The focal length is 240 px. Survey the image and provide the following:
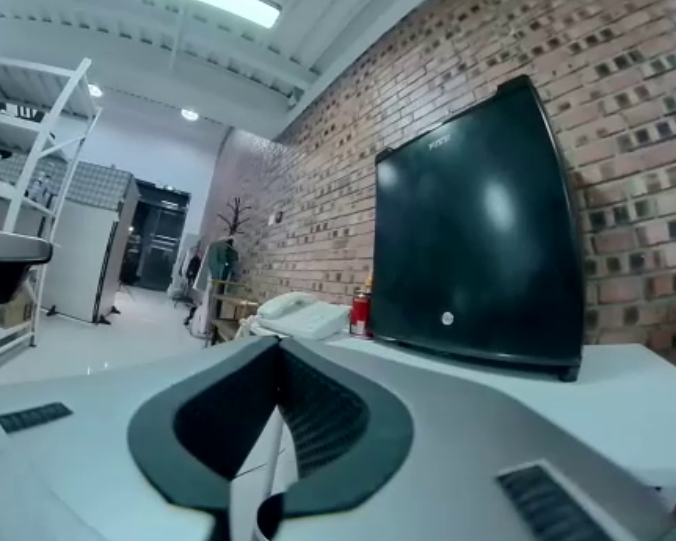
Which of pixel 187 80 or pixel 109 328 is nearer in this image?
pixel 187 80

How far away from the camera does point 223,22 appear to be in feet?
3.824

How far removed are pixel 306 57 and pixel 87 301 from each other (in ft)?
11.238

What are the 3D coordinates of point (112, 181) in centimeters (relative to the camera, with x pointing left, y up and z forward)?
(249.2, 90.7, 176.2)

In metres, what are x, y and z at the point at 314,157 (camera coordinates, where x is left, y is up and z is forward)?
(0.155, 0.838, 1.631)

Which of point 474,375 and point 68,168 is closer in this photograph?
point 474,375

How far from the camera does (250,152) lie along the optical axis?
10.053ft

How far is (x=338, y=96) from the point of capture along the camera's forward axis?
147.6cm

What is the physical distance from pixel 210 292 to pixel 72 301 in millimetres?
1588

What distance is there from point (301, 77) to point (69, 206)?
2881 millimetres

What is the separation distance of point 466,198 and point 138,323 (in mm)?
3421

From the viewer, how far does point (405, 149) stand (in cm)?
52.8

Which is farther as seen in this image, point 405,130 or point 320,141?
point 320,141

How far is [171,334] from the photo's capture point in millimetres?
2416

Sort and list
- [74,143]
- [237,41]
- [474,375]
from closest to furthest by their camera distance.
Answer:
[474,375], [74,143], [237,41]

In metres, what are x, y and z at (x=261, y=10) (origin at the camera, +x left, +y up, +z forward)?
(0.400, 1.628, 0.889)

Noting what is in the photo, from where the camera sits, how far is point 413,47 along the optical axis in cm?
95.5

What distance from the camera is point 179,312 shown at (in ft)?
12.026

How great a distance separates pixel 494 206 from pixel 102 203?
3.151m

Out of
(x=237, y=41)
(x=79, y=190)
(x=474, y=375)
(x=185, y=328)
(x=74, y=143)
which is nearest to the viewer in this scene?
(x=474, y=375)

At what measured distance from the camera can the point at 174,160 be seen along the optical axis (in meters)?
3.921

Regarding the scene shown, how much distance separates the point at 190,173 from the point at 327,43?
13.615ft

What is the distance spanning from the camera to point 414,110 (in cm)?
97.5
